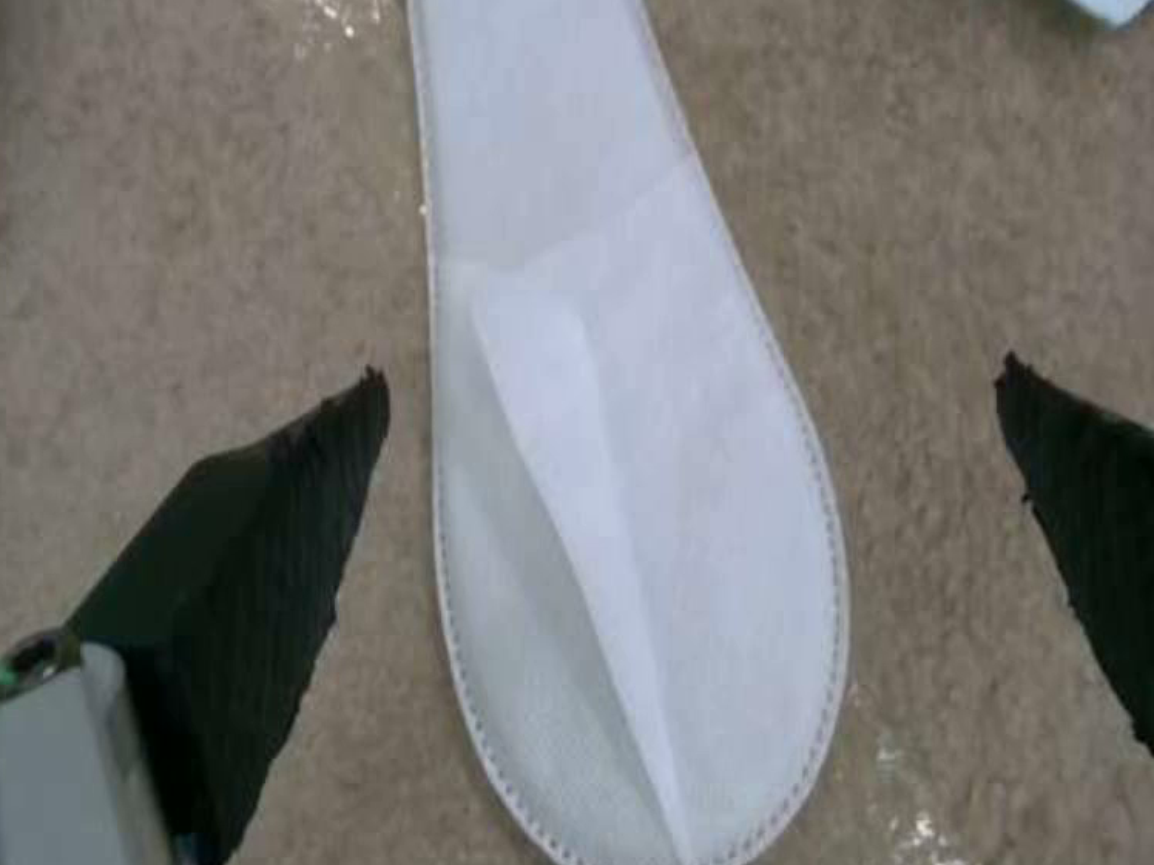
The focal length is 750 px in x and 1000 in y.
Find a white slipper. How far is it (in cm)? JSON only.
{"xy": [644, 565], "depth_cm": 19.5}
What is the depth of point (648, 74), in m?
0.26
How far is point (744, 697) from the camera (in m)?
0.18
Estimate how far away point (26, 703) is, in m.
0.07
